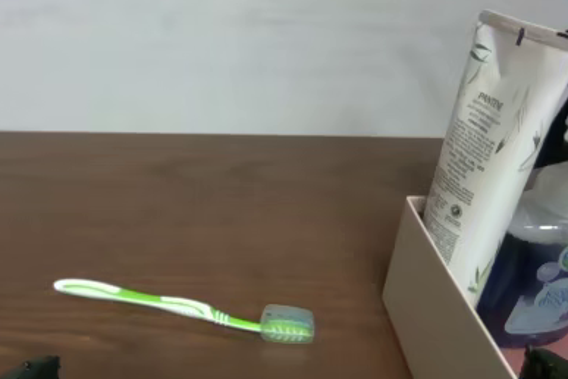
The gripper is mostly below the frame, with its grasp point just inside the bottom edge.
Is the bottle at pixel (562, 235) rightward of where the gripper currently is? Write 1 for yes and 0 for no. 1
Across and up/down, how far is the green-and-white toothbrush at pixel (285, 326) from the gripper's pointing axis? You'd move 0.4 centimeters right and 13.9 centimeters down.
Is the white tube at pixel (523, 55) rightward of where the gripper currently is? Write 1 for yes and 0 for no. 1
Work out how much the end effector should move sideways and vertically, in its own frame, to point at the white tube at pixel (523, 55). Shift 12.1 centimeters right and 3.7 centimeters up.
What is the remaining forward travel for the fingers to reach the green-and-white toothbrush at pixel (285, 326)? 18.1 centimeters forward.
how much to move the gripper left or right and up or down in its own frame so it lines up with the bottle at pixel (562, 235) Move the gripper 16.9 centimeters right and 6.7 centimeters down.
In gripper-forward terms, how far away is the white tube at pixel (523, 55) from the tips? Around 17.5 centimeters to go.
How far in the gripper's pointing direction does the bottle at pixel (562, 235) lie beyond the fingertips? It's 17.7 centimeters.
